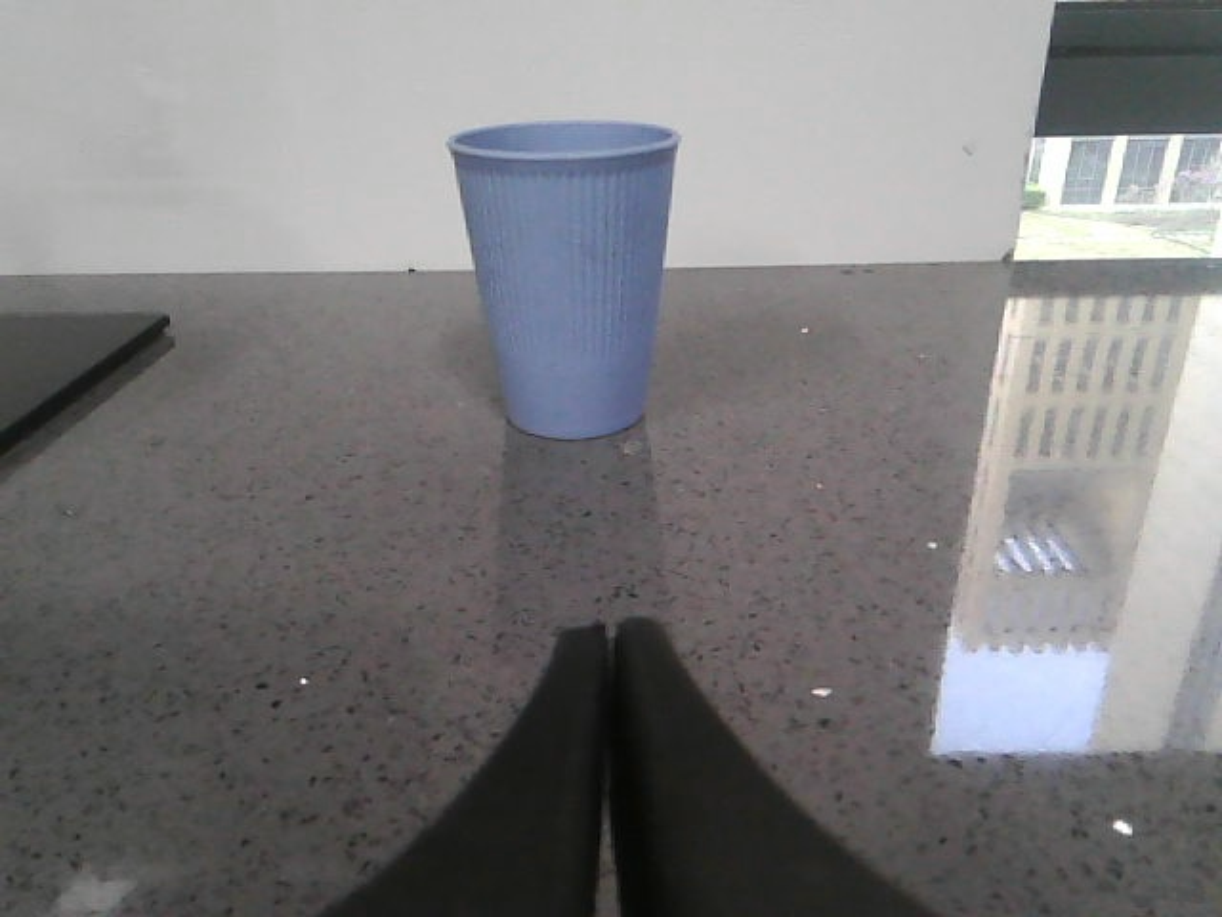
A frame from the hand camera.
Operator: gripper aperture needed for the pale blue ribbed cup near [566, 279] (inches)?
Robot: 2.6
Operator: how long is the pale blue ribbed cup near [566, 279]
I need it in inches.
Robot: 4.7
